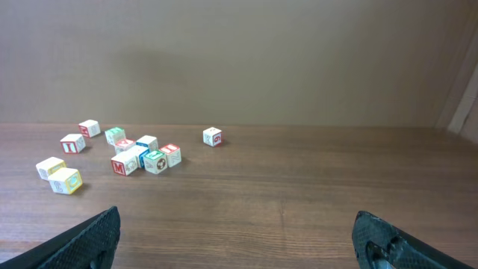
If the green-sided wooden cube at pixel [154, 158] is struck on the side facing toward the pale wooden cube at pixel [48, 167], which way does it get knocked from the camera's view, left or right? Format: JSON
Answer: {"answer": "right"}
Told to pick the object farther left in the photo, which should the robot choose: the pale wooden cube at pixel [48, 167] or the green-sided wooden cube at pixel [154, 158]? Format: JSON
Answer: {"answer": "the pale wooden cube"}
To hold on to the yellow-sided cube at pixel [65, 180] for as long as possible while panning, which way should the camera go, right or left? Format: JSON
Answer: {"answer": "left"}
